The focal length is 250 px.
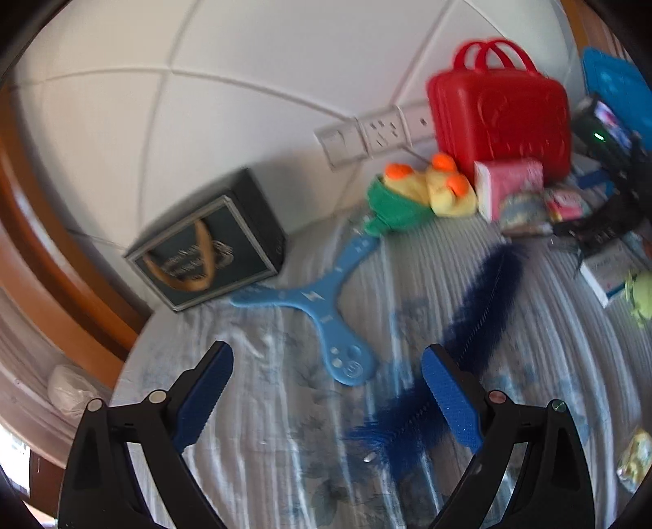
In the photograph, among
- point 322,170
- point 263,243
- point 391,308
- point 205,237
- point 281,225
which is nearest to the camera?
point 391,308

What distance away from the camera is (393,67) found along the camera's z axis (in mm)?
325

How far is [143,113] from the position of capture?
30.4 cm

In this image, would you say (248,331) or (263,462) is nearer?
(263,462)

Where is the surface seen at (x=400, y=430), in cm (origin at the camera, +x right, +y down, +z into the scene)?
(6.6, 13.4, 17.7)

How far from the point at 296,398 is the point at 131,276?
0.570m

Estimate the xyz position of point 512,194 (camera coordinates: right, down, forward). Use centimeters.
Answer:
(25.7, -11.0, 25.7)

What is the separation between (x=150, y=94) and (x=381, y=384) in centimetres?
58.9

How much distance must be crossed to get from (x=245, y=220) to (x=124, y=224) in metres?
0.354

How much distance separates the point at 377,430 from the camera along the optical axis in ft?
0.630

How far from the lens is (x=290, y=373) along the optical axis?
0.921 ft

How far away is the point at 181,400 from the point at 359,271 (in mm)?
318

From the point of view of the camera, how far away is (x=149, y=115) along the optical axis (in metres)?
0.311

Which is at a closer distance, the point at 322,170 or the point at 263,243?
the point at 263,243

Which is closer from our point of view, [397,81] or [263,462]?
[263,462]

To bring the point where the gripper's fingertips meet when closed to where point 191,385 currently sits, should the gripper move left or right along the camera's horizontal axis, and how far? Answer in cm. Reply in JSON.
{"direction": "left", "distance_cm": 4.7}

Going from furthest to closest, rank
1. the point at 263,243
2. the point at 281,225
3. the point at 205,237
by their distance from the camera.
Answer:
the point at 281,225 → the point at 263,243 → the point at 205,237

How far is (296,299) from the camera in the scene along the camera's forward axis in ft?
1.175

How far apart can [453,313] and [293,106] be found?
409 millimetres

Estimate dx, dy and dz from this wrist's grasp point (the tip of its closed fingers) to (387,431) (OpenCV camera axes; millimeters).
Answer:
(56, 103, 53)

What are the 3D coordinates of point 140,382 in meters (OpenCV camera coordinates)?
(-0.365, 0.214, 0.363)

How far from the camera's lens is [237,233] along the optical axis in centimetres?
36.9

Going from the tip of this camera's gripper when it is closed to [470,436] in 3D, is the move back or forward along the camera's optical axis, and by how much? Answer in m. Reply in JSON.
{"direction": "back", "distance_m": 0.072}

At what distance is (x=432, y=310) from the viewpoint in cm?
27.2

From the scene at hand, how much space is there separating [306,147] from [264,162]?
8.2 centimetres

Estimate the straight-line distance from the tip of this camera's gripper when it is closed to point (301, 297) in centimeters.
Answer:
22.9

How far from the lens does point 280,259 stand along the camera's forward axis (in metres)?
0.438
